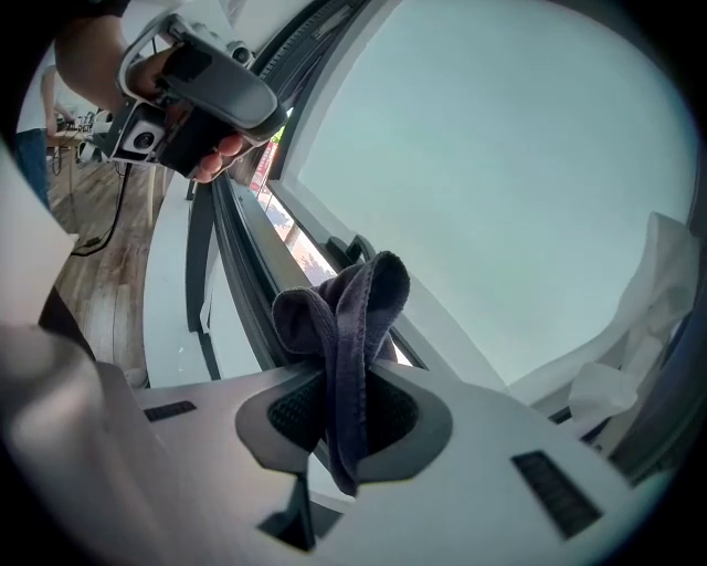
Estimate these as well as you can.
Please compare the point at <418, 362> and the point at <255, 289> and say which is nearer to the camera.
the point at <255, 289>
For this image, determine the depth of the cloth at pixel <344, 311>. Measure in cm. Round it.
10 cm
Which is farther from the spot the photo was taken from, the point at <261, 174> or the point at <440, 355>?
the point at <261, 174>
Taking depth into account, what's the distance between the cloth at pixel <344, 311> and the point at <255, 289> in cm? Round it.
12 cm
